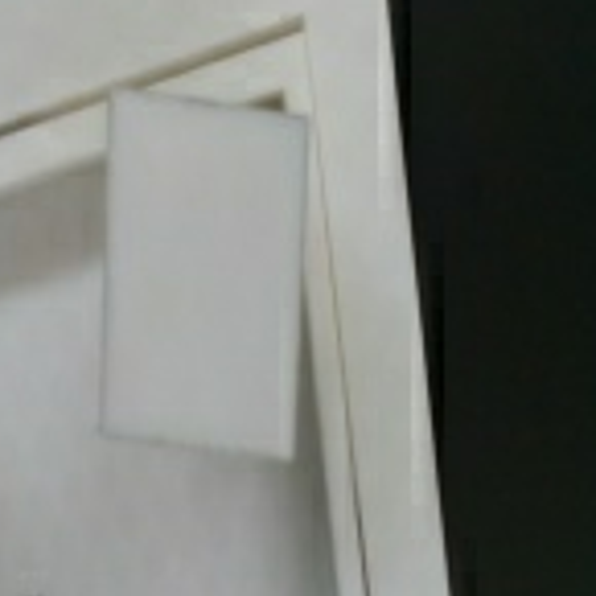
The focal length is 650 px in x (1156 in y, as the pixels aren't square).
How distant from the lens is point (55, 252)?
185 millimetres

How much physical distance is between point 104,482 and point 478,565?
114 mm

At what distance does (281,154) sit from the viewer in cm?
10.1

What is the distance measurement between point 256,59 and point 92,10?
4.0 centimetres

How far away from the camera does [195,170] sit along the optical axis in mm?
101

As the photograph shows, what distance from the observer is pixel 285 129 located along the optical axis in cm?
10.1

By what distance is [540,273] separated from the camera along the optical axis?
0.642 ft

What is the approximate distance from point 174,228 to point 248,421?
0.068 ft

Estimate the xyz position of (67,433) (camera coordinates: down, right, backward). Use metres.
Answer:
(0.022, -0.067, -0.188)

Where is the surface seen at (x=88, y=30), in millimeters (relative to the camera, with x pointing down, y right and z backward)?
(-37, -51, -159)

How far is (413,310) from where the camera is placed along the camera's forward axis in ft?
0.54

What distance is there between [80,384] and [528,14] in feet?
0.47

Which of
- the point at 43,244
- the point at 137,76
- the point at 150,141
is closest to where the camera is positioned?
the point at 150,141

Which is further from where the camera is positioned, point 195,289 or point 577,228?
point 577,228

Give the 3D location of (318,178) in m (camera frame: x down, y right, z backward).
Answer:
(-0.017, 0.005, -0.165)

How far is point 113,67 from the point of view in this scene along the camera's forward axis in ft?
0.52

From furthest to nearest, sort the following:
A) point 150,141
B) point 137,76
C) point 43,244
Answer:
point 43,244, point 137,76, point 150,141

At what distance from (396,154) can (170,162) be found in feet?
0.26

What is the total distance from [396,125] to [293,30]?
0.03 meters

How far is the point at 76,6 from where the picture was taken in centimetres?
15.8

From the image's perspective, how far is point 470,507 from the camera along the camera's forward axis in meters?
0.20

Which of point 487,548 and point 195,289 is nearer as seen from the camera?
point 195,289

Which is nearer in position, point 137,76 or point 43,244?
point 137,76
